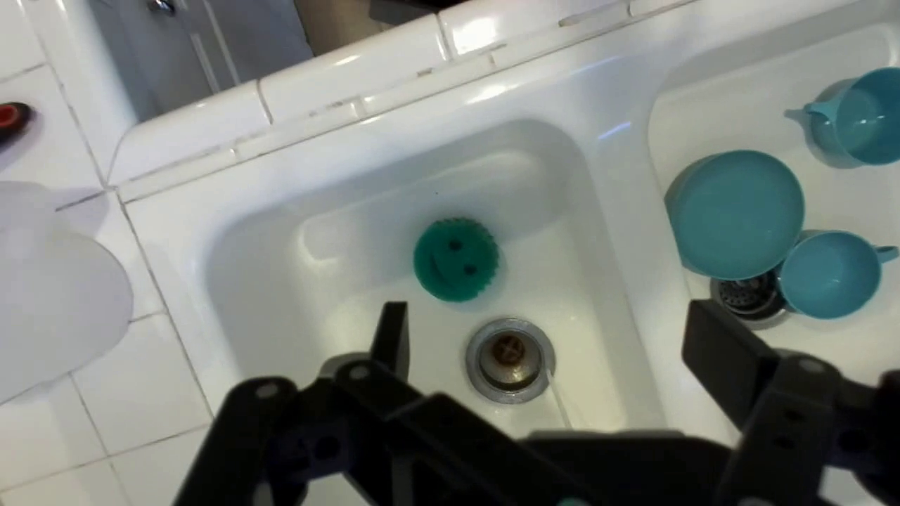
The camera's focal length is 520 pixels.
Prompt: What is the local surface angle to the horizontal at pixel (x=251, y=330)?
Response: about 90 deg

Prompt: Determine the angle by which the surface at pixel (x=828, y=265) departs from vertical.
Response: about 75 deg

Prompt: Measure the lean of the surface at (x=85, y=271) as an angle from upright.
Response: about 1 deg

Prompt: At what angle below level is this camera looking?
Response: about 82 deg

